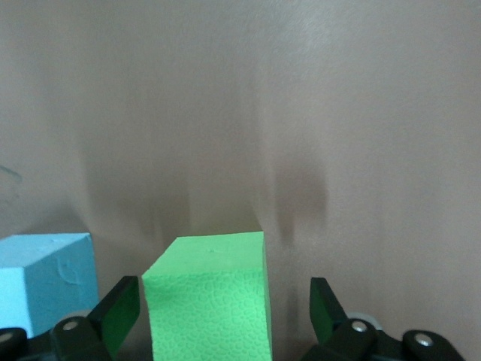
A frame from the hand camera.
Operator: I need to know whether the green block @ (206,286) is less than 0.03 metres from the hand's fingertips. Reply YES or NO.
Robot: NO.
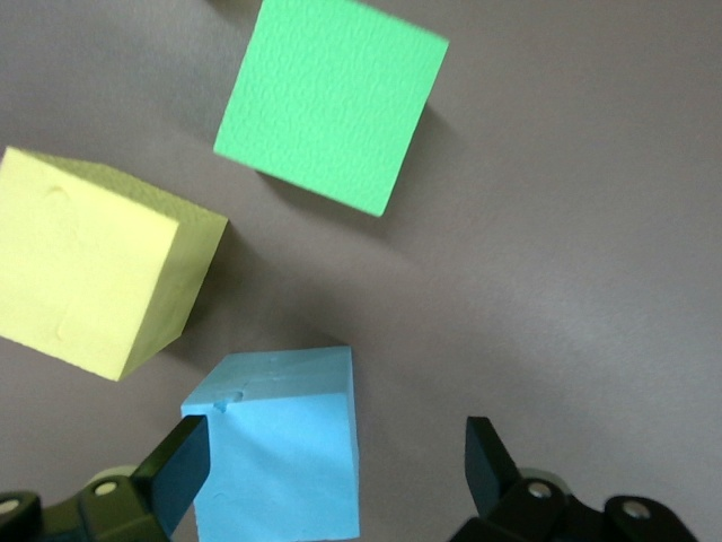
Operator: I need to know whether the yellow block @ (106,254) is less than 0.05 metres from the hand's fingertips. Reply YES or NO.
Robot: NO.
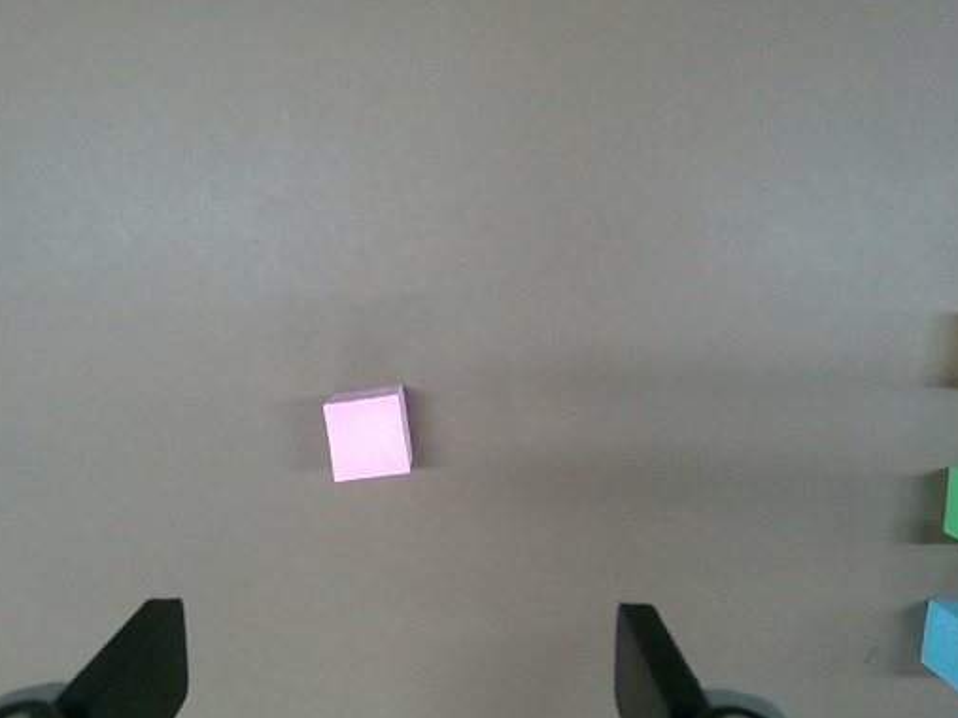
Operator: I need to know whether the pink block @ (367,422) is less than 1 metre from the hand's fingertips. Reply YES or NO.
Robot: YES.
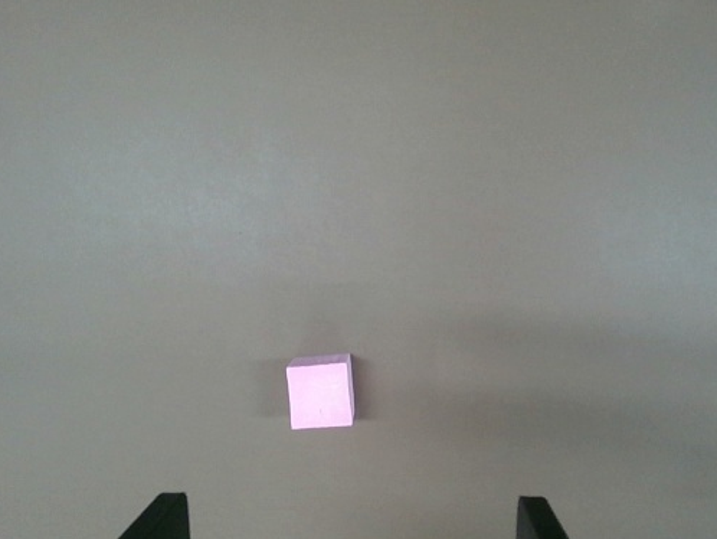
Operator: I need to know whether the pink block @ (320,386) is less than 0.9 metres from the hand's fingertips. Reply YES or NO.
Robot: YES.
